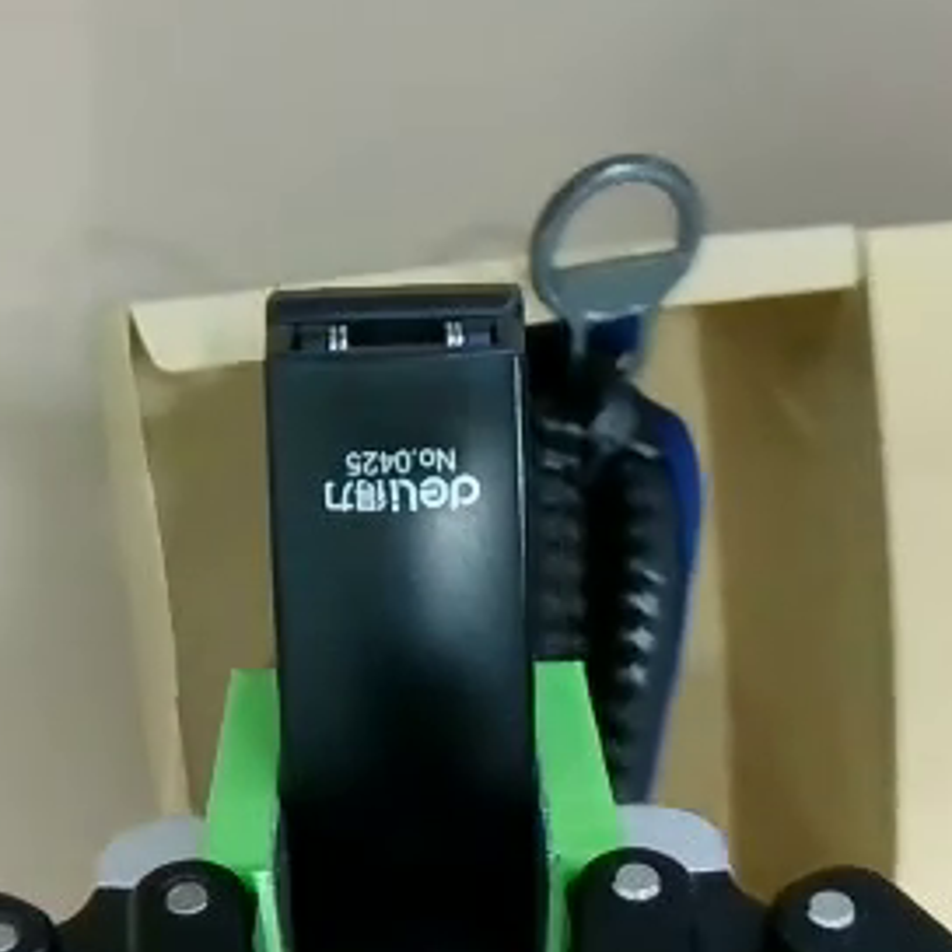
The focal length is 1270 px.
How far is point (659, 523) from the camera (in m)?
0.27
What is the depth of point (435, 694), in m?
0.12
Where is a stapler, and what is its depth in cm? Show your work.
Position in the image: (400, 575)
Endpoints: (279, 729), (534, 724)
Apparent span = √((534 − 279)² + (729 − 724)²) = 255 px
Real span ≈ 2.6 cm
Depth = focal length × real span ÷ apparent span = 1270 × 2.6 ÷ 255 = 12.9 cm
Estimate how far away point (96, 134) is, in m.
0.33
